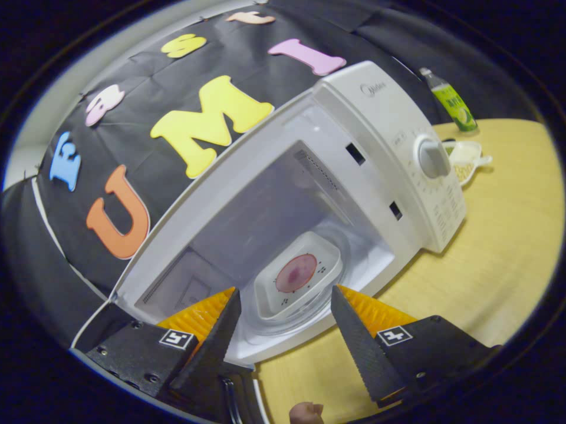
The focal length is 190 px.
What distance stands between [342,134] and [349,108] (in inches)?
1.32

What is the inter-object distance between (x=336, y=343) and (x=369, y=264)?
0.126 m

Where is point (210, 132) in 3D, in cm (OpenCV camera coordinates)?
(-21.7, -27.7, 49.7)

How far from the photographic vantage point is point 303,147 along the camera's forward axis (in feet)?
0.526

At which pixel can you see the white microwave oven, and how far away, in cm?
[370,165], 16.2 cm

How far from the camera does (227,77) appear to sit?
1.527 ft

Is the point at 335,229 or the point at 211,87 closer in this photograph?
the point at 335,229

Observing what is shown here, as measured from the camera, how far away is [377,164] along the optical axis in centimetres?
15.8

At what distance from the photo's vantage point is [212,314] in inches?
3.72

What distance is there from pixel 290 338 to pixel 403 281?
6.80 inches

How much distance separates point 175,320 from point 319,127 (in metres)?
0.194

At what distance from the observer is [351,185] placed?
0.167m

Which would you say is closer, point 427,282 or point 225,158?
point 225,158

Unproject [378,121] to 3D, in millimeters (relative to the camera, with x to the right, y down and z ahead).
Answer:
(78, -83, 122)

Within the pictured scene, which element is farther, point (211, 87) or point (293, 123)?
point (211, 87)

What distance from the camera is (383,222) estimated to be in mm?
181

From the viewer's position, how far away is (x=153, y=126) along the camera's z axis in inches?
18.68

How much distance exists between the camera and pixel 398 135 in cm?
12.8
